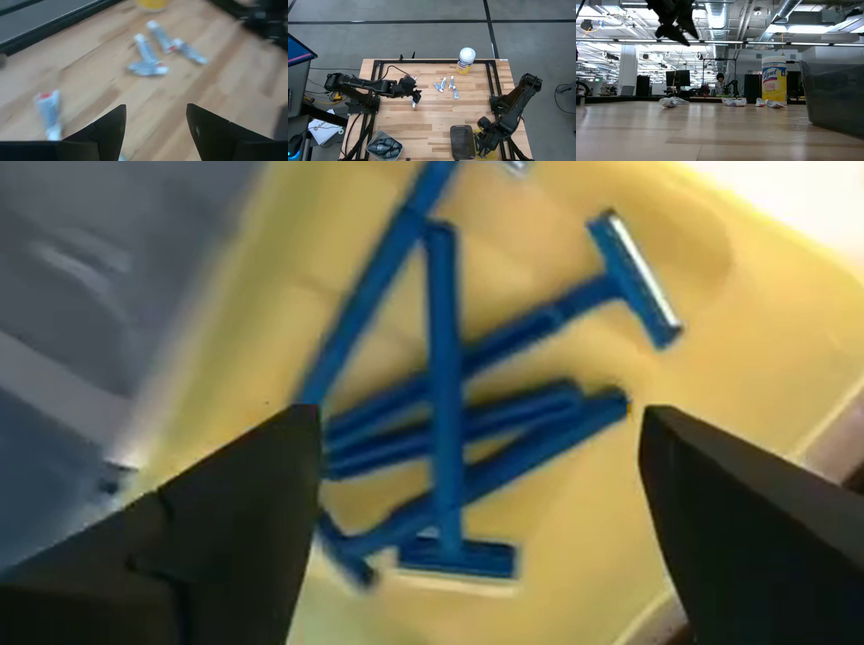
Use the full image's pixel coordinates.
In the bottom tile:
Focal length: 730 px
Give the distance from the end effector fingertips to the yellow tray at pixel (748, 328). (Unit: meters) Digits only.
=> 0.138
